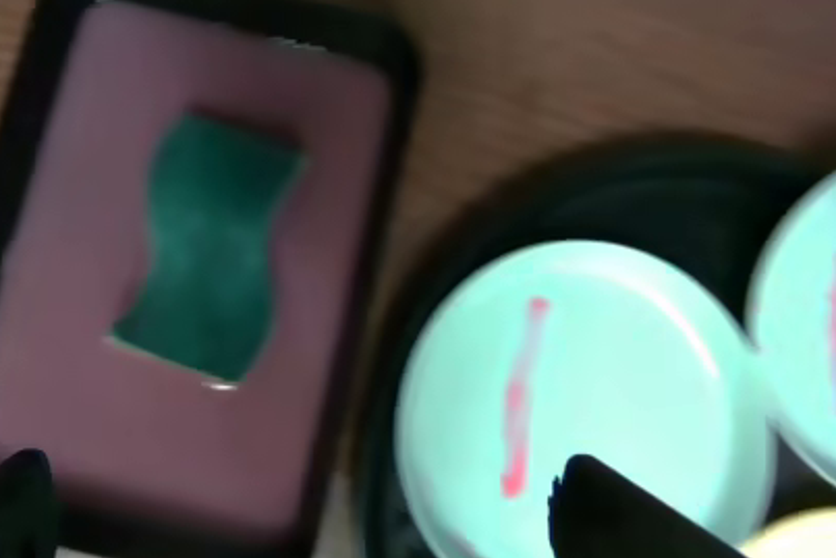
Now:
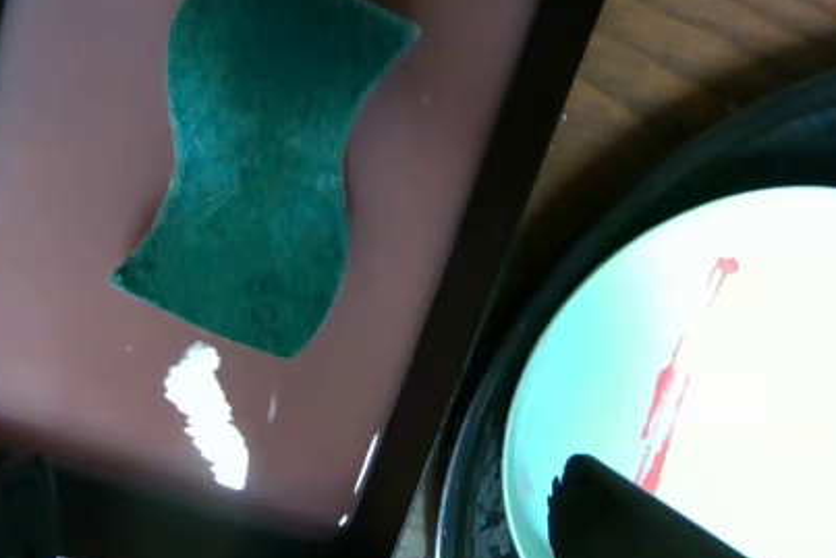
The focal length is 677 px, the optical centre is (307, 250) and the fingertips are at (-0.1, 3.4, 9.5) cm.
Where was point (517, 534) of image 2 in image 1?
[428, 531]
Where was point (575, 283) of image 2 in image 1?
[431, 318]
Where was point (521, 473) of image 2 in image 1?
[424, 481]
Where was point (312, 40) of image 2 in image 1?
[239, 168]
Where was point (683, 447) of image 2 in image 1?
[536, 444]
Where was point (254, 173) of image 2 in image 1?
[206, 257]
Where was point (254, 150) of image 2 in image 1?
[204, 242]
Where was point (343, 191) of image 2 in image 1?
[268, 265]
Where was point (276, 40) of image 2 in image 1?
[217, 169]
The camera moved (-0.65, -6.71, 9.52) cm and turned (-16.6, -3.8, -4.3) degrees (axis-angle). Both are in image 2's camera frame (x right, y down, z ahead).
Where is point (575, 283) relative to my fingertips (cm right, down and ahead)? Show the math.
Match in image 1: (431, 318)
Lens distortion: small
Without the rotation = (431, 318) rotated by (16.6, 3.8, 4.3) degrees = (482, 131)
Shift in y = 131 − 283 = -152 px
Pixels from centre = 131 − 250 = -119 px
Depth = (focal length × move down − pixels from centre × move ahead) ÷ shift = (677 × (-6.71) − (-119) × 9.52) ÷ (-152) = (-4542.67 − (-1132.88)) ÷ (-152) = -3409.79 ÷ (-152) = 22.4 cm
Right of the camera = (x − centre x) × depth ÷ focal length = (575 − 307) × 22.4 ÷ 677 = 8.9 cm
Down from the camera = (y − centre y) × depth ÷ focal length = (283 − 250) × 22.4 ÷ 677 = 1.1 cm
From the fingertips = (right, down, depth) − fingertips = (8.9, 1.1, 22.4) − (-0.1, 3.4, 9.5) = (9.0, -2.3, 12.9) cm
Between the fingers? no
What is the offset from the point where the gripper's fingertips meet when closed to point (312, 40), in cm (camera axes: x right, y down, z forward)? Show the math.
Match in image 1: (239, 168)
Lens distortion: small
Without the rotation = (239, 168) rotated by (16.6, 3.8, 4.3) degrees = (295, -47)
Shift in y = -47 − 40 = -87 px
Pixels from centre = -47 − 250 = -297 px
Depth = (focal length × move down − pixels from centre × move ahead) ÷ shift = (677 × (-6.71) − (-297) × 9.52) ÷ (-87) = (-4542.67 − (-2827.44)) ÷ (-87) = -1715.23 ÷ (-87) = 19.7 cm
Right of the camera = (x − centre x) × depth ÷ focal length = (312 − 307) × 19.7 ÷ 677 = 0.1 cm
Down from the camera = (y − centre y) × depth ÷ focal length = (40 − 250) × 19.7 ÷ 677 = -6.1 cm
From the fingertips = (right, down, depth) − fingertips = (0.1, -6.1, 19.7) − (-0.1, 3.4, 9.5) = (0.2, -9.5, 10.2) cm
Between the fingers? no
